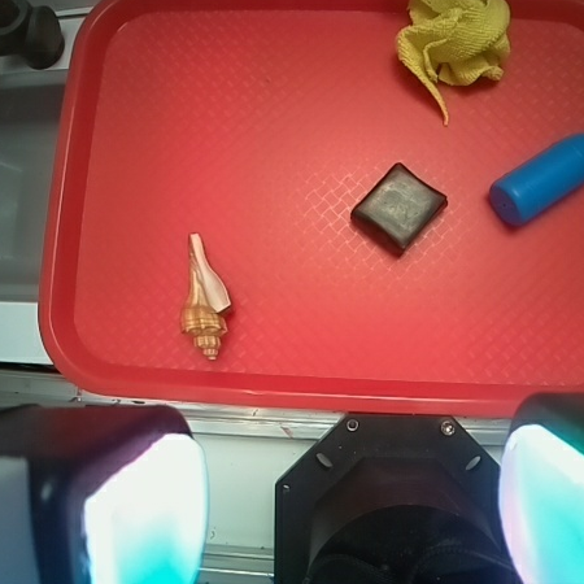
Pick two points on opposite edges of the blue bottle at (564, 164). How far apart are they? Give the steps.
Real size ≈ 3.3 cm
Opposite edges: (551, 145), (578, 186)
Size in the image = √((578 − 551)² + (186 − 145)²) = 49 px
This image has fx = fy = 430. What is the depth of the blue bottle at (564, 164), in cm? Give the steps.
Depth = focal length × real size ÷ size in the image = 430 × 3.3 ÷ 49 = 29.0 cm
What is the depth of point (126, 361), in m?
0.292
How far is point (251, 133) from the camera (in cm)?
30.6
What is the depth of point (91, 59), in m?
0.308
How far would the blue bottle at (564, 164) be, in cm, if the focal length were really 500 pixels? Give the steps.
Depth = focal length × real size ÷ size in the image = 500 × 3.3 ÷ 49 = 33.7 cm
